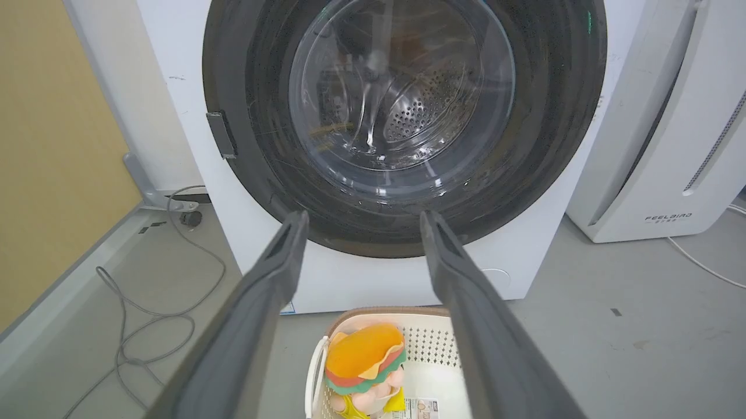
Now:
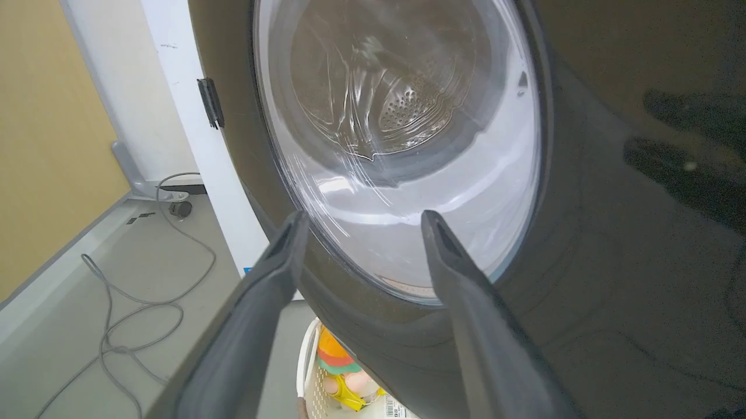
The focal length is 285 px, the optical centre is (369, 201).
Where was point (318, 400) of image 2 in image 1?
[326, 416]
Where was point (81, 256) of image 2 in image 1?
[96, 269]
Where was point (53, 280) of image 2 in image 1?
[69, 292]
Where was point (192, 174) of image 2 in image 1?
[200, 187]
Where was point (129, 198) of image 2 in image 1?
[141, 208]
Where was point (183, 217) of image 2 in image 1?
[193, 227]
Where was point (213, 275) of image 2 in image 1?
[222, 287]
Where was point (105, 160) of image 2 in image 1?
[117, 173]
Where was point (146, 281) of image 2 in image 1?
[158, 293]
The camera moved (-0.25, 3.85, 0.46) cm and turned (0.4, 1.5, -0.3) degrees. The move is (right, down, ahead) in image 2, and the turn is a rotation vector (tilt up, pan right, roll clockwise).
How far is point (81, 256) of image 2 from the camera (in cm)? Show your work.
In image 1: (96, 269)
Lens distortion: too large to triangulate
Estimated depth ≈ 80.2 cm
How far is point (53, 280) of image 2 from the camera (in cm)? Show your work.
In image 1: (69, 292)
Lens distortion: too large to triangulate
Estimated depth ≈ 72.1 cm
